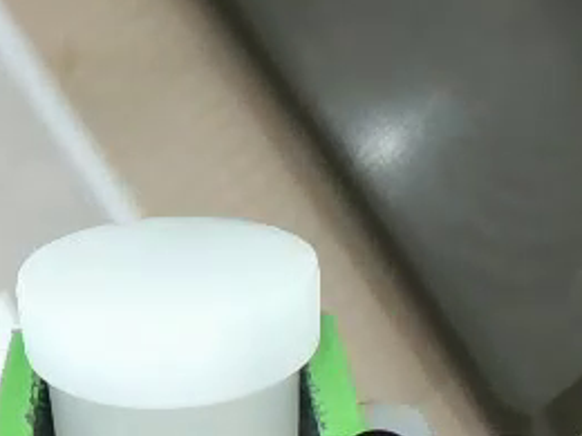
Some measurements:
Q: Find the depth of the point at (x=48, y=416). Answer in cm.
A: 12.6cm
Q: Order the point at (x=451, y=54) and the point at (x=227, y=289) by distance to the camera: which is closest?
A: the point at (x=227, y=289)
Q: What's the camera depth reading for the point at (x=254, y=200)? Answer in cm.
A: 40.4cm
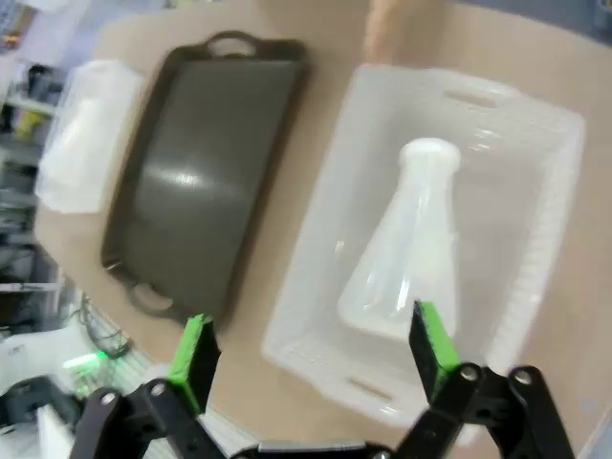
Q: Find the depth of the point at (x=551, y=99). Answer in cm.
A: 27.9cm
Q: Order the point at (x=553, y=378) and the point at (x=202, y=66) by distance to the camera: which is closest?
A: the point at (x=553, y=378)
Q: What's the camera depth reading for the point at (x=360, y=280)? Answer in cm.
A: 30.1cm
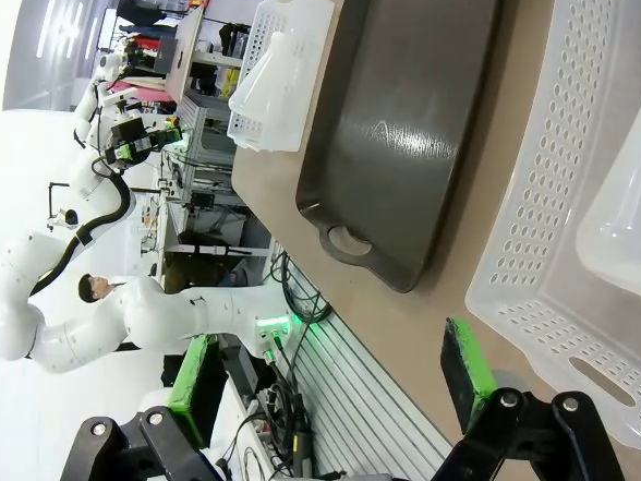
Q: Find the depth of the point at (x=322, y=69). Answer in cm.
A: 59.8cm
Q: Order the point at (x=358, y=394) and the point at (x=331, y=252) by distance to the camera: which is closest?
A: the point at (x=331, y=252)
Q: What's the camera depth reading for the point at (x=242, y=127)? Answer in cm.
A: 77.4cm
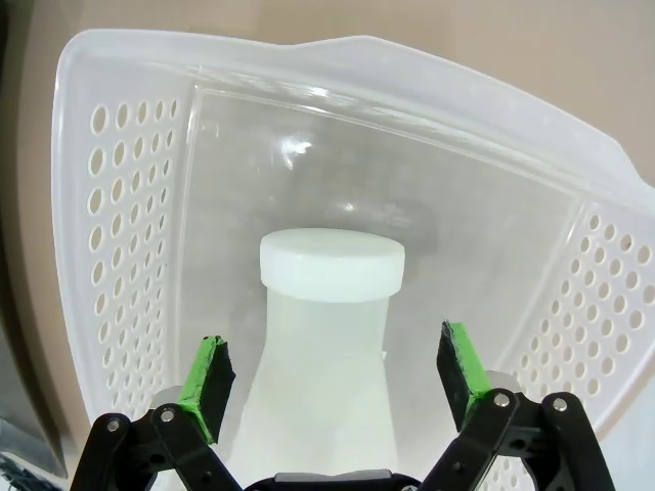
Q: Find the depth of the point at (x=350, y=192). Answer in cm.
A: 15.5cm
Q: Order the point at (x=379, y=294) and the point at (x=523, y=429) by distance to the camera: which is closest?
A: the point at (x=523, y=429)
Q: What's the camera depth reading for the point at (x=537, y=247)? Answer in cm.
A: 16.6cm
